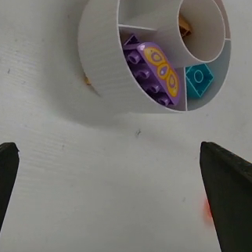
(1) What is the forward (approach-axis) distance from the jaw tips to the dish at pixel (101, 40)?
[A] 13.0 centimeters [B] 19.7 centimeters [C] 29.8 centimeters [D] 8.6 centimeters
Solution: [A]
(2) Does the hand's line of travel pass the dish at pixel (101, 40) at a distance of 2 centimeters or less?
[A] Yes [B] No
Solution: [B]
